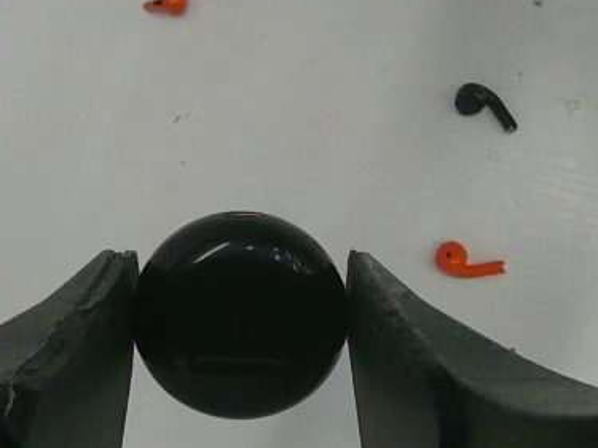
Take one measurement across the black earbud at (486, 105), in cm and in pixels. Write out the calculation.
Physical span ≈ 2.8 cm
Edge pixels: (456, 93), (511, 115)
Span in pixels = √((511 - 456)² + (115 - 93)²) = 59 px
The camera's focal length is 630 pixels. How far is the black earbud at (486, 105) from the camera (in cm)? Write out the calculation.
Distance from the camera = focal length · physical span / span in pixels = 630 · 2.8 / 59 = 29.9 cm
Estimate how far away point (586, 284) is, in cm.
28.2
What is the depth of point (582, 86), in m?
0.290
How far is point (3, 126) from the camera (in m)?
0.454
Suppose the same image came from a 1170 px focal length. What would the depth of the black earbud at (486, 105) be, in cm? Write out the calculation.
Distance from the camera = focal length · physical span / span in pixels = 1170 · 2.8 / 59 = 55.5 cm
